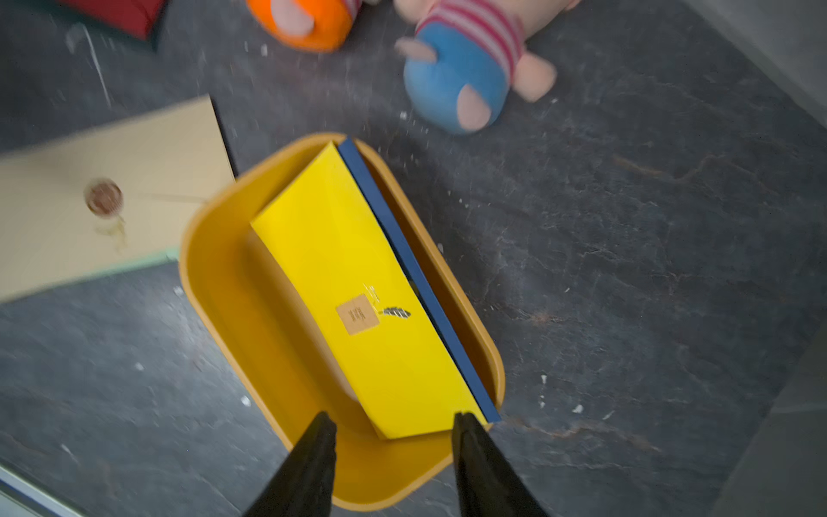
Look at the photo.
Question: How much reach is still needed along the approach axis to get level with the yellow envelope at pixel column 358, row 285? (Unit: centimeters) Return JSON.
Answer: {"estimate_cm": 12.6}

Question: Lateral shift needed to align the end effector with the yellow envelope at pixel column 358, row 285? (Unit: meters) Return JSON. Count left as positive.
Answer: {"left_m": 0.032}

